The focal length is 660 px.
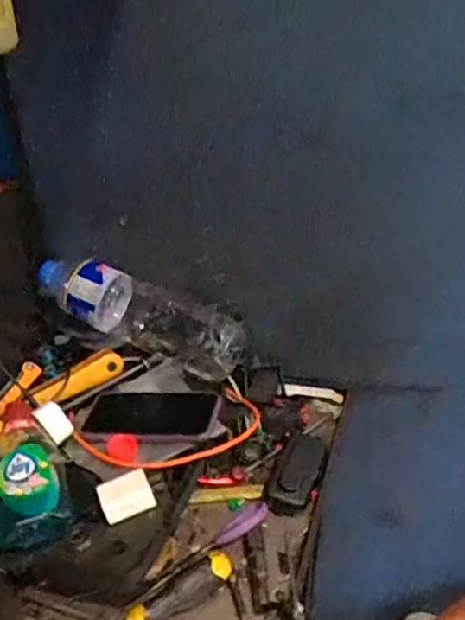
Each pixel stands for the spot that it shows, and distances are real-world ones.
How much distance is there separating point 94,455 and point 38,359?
20.0 cm

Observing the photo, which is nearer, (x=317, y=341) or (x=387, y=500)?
(x=317, y=341)

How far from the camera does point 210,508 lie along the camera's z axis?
0.729 metres

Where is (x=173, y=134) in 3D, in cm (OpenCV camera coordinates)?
(-5.9, -17.2, 66.5)

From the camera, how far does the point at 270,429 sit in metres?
0.822

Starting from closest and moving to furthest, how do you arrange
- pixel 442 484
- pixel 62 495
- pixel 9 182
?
pixel 62 495 < pixel 9 182 < pixel 442 484

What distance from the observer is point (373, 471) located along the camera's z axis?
3.146 feet

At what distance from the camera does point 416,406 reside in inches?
33.72

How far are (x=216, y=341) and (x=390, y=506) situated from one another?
0.436 meters

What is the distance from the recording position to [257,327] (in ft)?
2.807

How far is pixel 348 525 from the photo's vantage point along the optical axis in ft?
3.385

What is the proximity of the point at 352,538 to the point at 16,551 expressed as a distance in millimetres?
607

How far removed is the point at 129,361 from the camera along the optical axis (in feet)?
2.646

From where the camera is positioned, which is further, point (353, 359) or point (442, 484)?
point (442, 484)

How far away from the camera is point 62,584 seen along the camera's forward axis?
60.9 cm

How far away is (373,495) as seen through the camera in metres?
0.987

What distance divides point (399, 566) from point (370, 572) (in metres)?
0.051

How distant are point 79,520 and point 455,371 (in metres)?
0.467

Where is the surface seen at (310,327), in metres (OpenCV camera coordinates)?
(0.096, 0.022, 0.817)

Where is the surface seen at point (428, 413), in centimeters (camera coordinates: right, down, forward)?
(25.3, 13.5, 85.9)

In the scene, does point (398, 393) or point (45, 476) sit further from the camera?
point (398, 393)

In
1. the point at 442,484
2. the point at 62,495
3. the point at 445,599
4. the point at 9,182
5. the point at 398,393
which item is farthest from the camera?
the point at 445,599

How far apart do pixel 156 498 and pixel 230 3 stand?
17.00 inches
